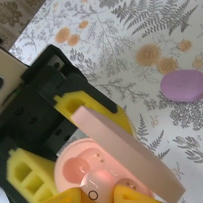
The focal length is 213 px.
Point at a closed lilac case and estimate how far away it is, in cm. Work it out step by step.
Location: (183, 86)
Edges: (184, 70), (184, 101)
Size in the image = 101 - 70 = 31 px
Physical size ~ 4.3 cm
Distance = focal length * physical size / size in the image = 213 * 4.3 / 31 = 29.5 cm
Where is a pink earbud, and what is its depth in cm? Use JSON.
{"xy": [93, 195], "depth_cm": 8.6}
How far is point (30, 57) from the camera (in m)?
0.51
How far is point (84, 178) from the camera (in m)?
0.09
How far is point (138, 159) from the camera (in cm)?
8.5
